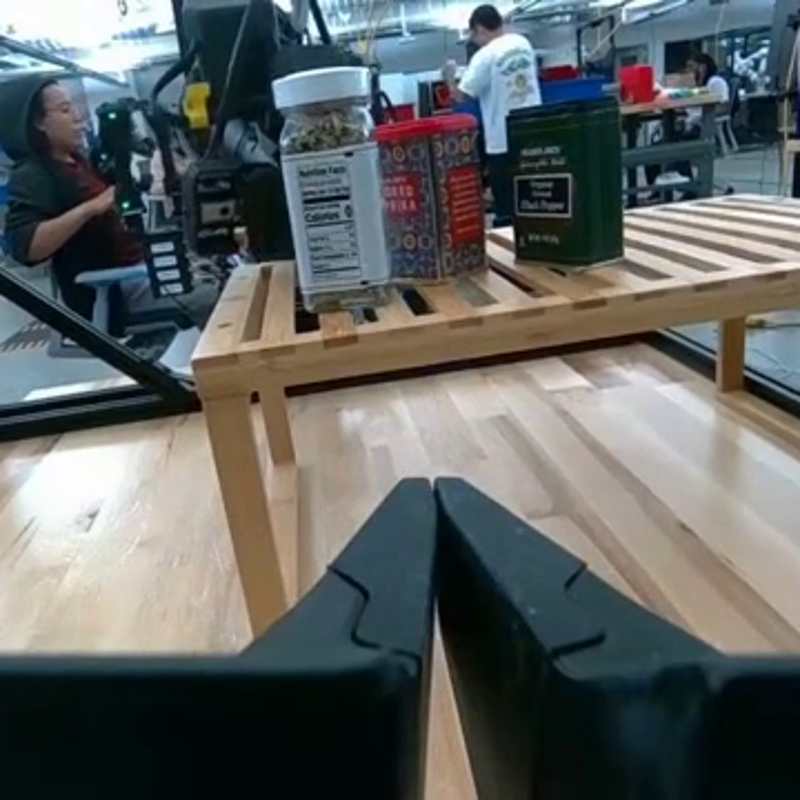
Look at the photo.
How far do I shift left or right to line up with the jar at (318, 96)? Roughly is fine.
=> Left 3 centimeters
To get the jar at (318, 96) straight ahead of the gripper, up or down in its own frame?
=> Up
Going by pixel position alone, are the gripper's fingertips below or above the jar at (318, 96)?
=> Below
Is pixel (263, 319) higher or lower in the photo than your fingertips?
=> Higher
